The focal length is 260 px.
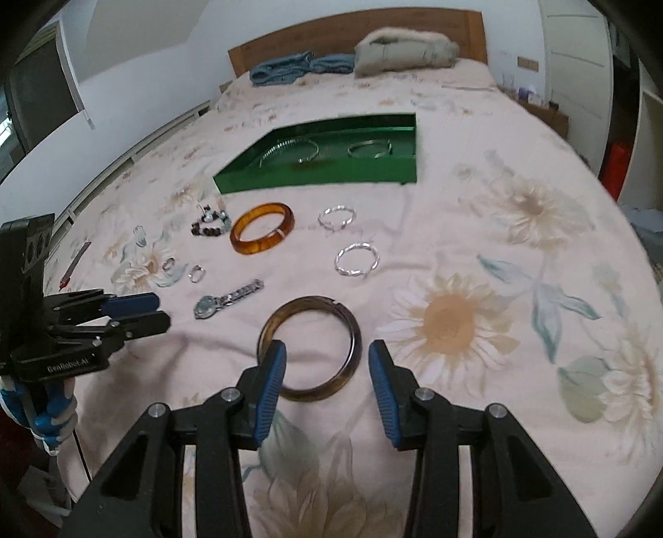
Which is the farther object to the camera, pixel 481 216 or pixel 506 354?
pixel 481 216

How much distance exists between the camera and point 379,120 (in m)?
0.405

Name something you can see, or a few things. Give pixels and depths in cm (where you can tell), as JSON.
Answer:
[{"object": "dark brown bangle", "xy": [308, 350]}, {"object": "green tray", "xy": [314, 179], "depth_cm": 30.9}, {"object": "amber bangle", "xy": [262, 233]}, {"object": "watch", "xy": [226, 299], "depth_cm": 22.1}, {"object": "floral bedspread", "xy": [476, 323], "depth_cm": 15.0}]

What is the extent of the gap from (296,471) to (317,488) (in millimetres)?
17

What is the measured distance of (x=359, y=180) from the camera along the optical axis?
291 millimetres

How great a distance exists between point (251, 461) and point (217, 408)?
108 mm

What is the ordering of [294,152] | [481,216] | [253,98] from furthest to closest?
1. [253,98]
2. [294,152]
3. [481,216]

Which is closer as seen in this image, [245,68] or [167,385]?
[167,385]

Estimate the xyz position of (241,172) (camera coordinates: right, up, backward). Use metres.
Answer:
(-0.126, 0.154, -0.332)

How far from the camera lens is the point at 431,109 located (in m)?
0.486

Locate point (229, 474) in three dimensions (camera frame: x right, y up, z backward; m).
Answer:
(-0.022, -0.044, -0.041)

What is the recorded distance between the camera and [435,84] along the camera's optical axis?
29.29 inches

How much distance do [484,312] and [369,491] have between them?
0.454 feet

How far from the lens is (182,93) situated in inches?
59.01

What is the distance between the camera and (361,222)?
24.6 centimetres

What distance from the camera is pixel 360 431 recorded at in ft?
0.430

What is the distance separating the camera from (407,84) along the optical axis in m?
0.768

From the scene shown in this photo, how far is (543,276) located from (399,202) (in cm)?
16.3
